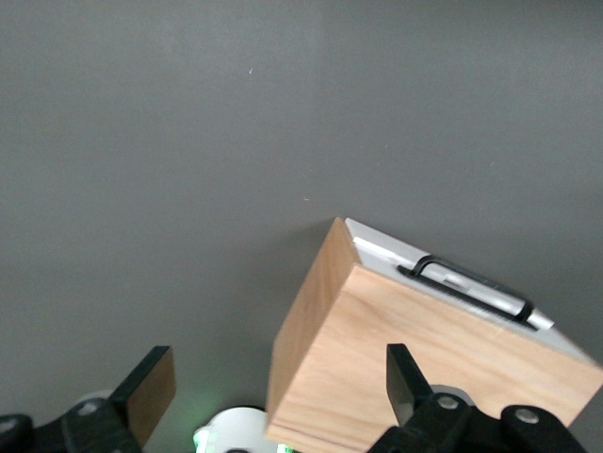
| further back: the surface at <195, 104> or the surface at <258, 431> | surface at <258, 431> |
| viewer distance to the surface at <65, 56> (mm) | 521 |
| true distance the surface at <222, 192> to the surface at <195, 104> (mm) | 136 |
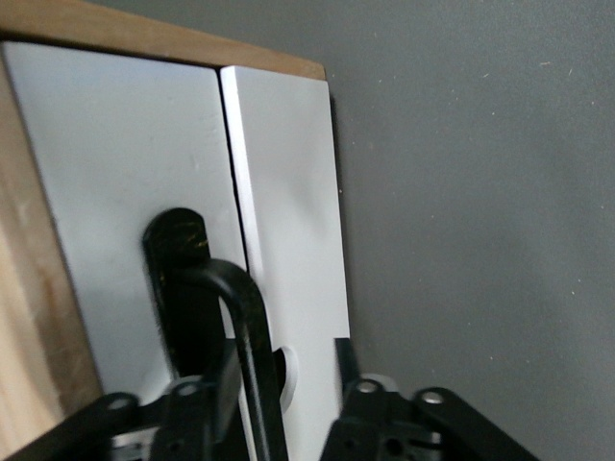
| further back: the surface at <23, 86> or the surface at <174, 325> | surface at <174, 325> |
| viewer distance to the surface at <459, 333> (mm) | 270 |
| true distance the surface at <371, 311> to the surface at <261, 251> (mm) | 147 |
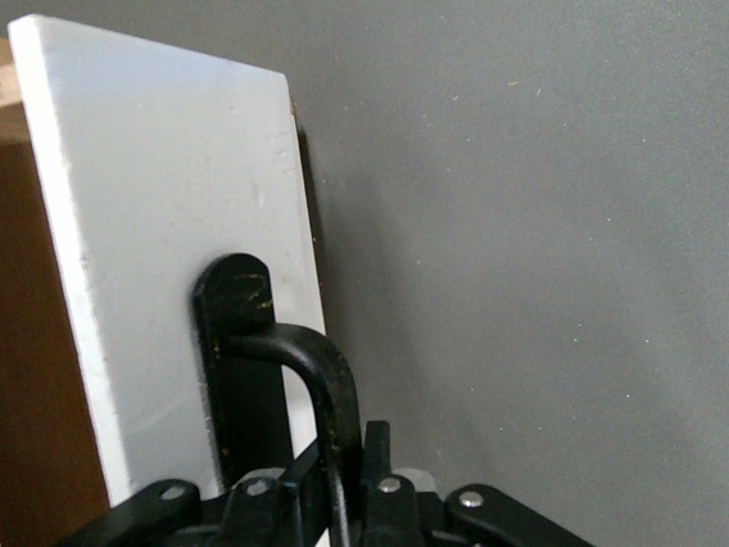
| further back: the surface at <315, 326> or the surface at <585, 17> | surface at <585, 17> |
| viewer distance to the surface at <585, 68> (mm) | 237 |
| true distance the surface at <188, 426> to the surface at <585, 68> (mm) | 233 |
